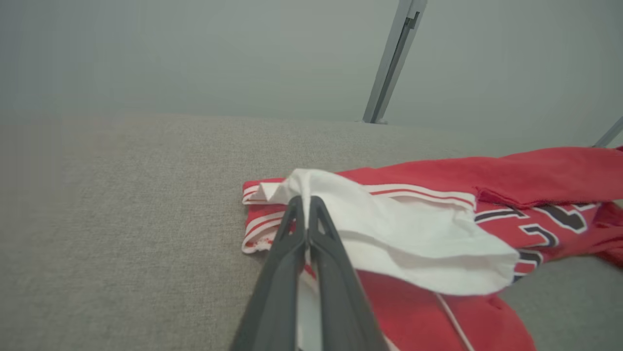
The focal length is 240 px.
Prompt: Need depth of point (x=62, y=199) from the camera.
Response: Roughly 170 mm from the viewpoint.

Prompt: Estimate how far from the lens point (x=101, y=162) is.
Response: The camera is 208 mm from point (x=101, y=162).

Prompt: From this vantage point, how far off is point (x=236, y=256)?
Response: That's 154 mm.

